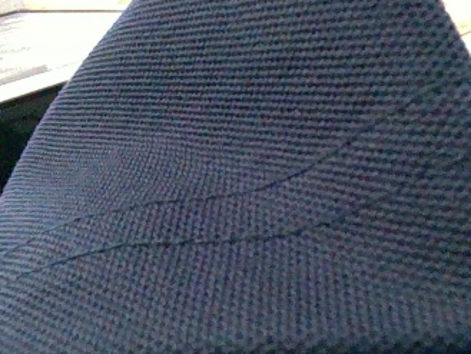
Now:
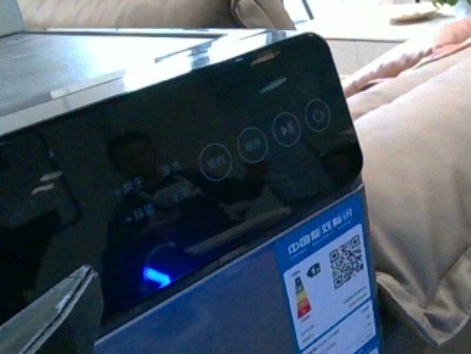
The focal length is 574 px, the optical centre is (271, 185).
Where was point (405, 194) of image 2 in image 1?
hidden
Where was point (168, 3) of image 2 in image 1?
out of view
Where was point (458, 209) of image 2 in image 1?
hidden
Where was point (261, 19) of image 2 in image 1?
hidden
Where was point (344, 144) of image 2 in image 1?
moved
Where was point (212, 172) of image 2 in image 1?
moved
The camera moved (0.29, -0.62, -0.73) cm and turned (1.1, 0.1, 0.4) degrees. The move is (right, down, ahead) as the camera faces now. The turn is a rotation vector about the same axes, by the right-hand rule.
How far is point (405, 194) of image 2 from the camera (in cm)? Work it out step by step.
Same point in image 1: hidden, so can't triangulate
Depth by eye ≈ 43.8 cm
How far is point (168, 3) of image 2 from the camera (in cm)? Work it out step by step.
Same point in image 1: out of view, so can't triangulate
Depth by eye ≈ 82.1 cm
